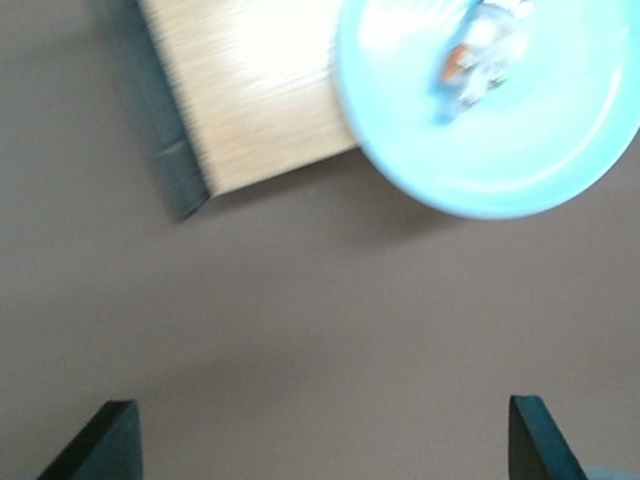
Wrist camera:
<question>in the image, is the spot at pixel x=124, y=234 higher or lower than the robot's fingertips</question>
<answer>higher</answer>
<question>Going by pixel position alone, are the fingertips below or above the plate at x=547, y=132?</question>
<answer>below</answer>
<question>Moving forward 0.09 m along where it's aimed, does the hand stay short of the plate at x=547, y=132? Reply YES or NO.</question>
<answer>YES</answer>
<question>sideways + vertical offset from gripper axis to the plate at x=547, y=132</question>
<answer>4.6 in right / 2.7 in up</answer>
